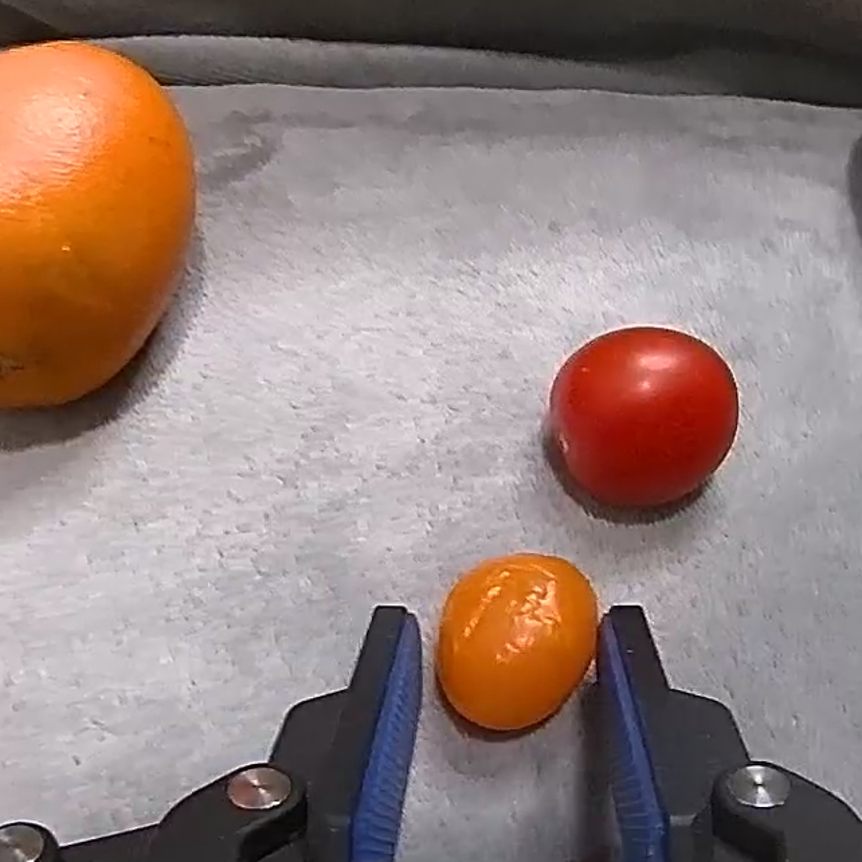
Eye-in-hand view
If objects were handed over in order from the top of the image to the bottom, which of the orange near (36,195) or the cherry tomato near (647,407) would be handed over last?
Answer: the cherry tomato
In standard pixel coordinates, does the cherry tomato near (647,407) have a smaller x-coordinate than the orange near (36,195)?
Answer: no
If you're looking at the cherry tomato near (647,407) in the image and want to look at the orange near (36,195) next, which way do you shift your gaze, right or left?
Answer: left
